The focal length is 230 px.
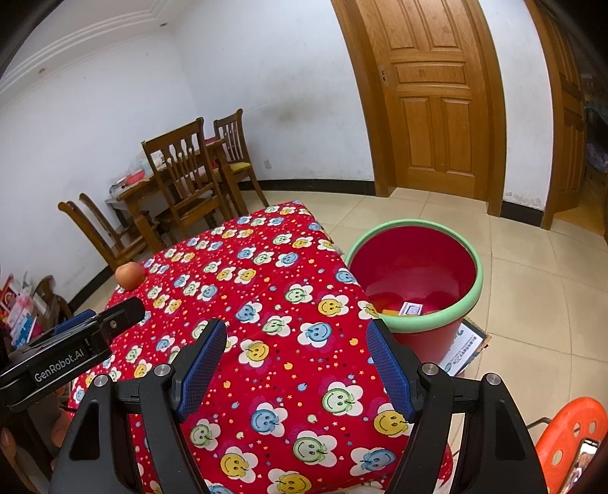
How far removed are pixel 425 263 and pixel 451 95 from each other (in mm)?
1461

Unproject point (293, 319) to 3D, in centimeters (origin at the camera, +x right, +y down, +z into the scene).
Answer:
(-0.7, 7.3, 28.3)

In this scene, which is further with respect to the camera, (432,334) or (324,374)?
(432,334)

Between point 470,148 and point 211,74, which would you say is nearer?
point 470,148

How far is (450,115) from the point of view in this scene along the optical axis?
44.60 inches

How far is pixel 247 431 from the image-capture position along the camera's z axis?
7.03 inches

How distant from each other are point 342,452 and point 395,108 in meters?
1.88

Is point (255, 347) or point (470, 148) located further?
point (470, 148)

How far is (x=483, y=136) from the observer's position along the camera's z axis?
105.7cm

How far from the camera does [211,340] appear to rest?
3.72 inches

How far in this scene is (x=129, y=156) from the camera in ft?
6.05

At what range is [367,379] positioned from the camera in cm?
19.6

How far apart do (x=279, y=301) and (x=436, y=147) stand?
170.5 cm

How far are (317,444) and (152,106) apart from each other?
10.017 ft

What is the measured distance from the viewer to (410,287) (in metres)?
0.51

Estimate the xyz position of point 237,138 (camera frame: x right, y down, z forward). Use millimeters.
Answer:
(-523, -1045, 1771)

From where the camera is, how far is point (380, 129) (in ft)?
4.70
